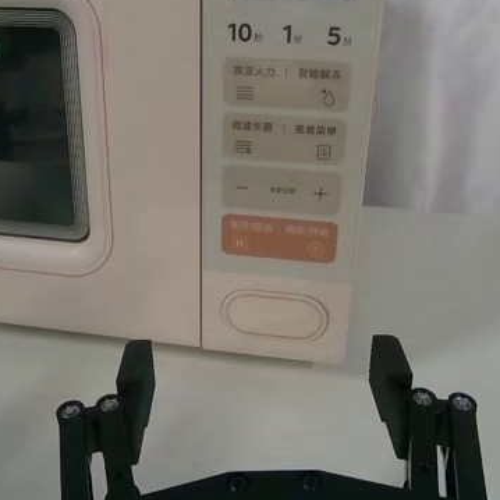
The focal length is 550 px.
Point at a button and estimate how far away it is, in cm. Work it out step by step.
Pixel: (256, 314)
Edge pixels: (221, 309), (328, 320)
Apparent span = sqrt((328 - 221)^2 + (320 - 309)^2) = 108 px
True span: about 5.7 cm
Depth = focal length * true span / apparent span = 550 * 5.7 / 108 = 29.0 cm
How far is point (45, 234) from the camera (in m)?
0.307
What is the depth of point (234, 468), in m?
0.254
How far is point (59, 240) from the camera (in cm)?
30.7
